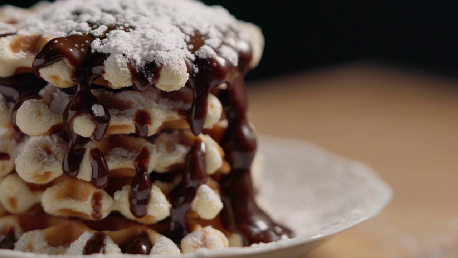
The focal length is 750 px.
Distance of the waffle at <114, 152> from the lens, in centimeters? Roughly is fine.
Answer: About 33 centimeters.
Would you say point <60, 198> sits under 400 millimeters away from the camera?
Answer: Yes.
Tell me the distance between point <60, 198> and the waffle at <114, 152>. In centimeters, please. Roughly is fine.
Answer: It's about 3 centimeters.
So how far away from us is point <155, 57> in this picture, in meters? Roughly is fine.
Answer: About 0.31 meters.
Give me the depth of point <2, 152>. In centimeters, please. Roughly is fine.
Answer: It's 34 centimeters away.
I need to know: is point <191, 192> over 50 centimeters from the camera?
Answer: No.
